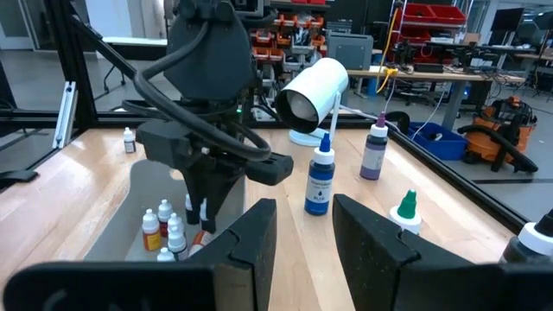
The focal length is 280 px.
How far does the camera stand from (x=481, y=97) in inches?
126.94

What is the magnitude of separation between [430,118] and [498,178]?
1.067 m

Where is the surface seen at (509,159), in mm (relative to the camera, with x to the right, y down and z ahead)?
(1859, 22, 2231)

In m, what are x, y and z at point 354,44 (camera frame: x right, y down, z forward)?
(0.542, -0.795, 1.979)

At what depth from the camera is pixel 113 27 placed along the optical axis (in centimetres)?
391.7

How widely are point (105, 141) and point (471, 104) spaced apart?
397.1 cm

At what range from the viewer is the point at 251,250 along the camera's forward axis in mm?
63

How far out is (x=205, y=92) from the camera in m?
0.210

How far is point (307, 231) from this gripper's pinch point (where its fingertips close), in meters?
0.255

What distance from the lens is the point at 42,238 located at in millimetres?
313

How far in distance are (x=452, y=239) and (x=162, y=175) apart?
372 millimetres

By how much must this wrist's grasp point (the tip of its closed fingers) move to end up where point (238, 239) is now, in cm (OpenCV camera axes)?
(-2.0, 0.2, -4.1)

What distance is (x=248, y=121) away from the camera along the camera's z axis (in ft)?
2.187

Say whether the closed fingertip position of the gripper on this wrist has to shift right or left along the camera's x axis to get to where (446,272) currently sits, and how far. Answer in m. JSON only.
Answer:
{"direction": "right", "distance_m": 0.017}

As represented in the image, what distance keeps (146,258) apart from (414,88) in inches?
155.30

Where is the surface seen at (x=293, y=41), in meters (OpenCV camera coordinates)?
(0.106, -0.801, 1.950)

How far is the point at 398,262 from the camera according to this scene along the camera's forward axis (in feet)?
0.197

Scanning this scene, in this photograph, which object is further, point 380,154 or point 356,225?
point 380,154

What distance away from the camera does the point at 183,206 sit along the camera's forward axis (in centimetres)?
36.4

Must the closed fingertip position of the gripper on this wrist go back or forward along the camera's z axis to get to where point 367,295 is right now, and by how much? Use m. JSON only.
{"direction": "back", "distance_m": 0.034}

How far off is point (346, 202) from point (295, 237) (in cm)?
25.9

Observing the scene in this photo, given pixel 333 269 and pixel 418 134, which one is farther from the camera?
pixel 418 134

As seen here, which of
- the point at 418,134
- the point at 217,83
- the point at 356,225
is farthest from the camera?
the point at 418,134

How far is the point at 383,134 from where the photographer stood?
1.445 feet

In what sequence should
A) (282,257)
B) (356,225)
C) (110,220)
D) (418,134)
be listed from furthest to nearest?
(418,134)
(282,257)
(110,220)
(356,225)

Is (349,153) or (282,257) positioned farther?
(349,153)

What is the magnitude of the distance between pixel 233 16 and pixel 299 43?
1909 millimetres
